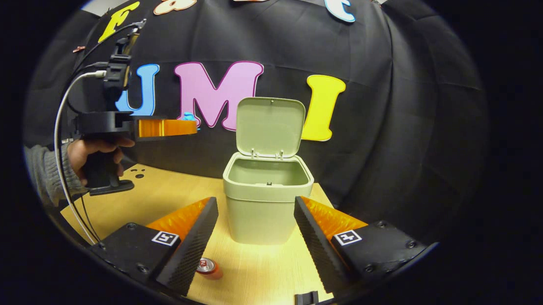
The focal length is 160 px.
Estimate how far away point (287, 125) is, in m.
0.441
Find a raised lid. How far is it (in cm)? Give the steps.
Pixel: (270, 125)
Edges: (236, 124), (302, 130)
Span in the image = √((302 - 236)² + (130 - 124)²) = 66 px
Actual span ≈ 19.1 cm
Distance from the camera = focal length · actual span / span in the image = 160 · 19.1 / 66 = 46.3 cm
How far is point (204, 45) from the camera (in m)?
0.494
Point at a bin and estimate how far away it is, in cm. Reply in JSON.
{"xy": [265, 196], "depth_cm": 28.6}
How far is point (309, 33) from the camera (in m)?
0.470
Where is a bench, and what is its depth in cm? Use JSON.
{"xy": [171, 192], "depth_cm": 59.4}
